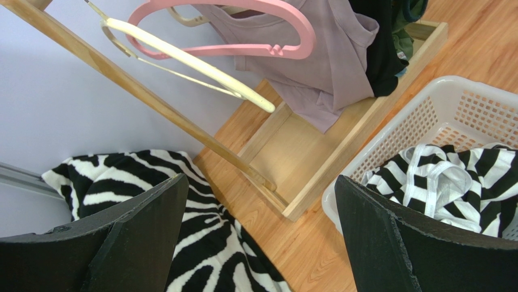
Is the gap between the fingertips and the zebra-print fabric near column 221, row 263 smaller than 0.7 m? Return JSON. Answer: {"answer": true}
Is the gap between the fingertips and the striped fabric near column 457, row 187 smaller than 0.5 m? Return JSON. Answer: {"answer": true}
